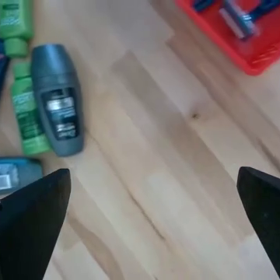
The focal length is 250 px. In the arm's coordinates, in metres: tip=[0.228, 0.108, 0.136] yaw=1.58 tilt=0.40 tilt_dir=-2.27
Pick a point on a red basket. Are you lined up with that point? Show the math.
Red basket: at (263, 31)
Going straight down, the gripper lands at: (194, 145)
Offset right in the image ≈ 0.057 m
Offset up in the image ≈ 0.101 m
Image right, in the arm's axes = (cos(yaw), sin(yaw)) = (cos(1.58), sin(1.58)) = (-0.009, 1.000)
Image up, in the arm's axes = (-sin(yaw), cos(yaw)) = (-1.000, -0.009)
Move = offset right × image right + offset up × image up = 0.057 × (-0.009, 1.000) + 0.101 × (-1.000, -0.009) = (-0.102, 0.056) m
New position = tip + move = (0.228, 0.108) + (-0.102, 0.056) = (0.126, 0.164) m
Length of the move = √((-0.102)² + 0.056²) = 0.116 m
Lined up (within 0.02 m)? 0.116 ≥ 0.02, so no
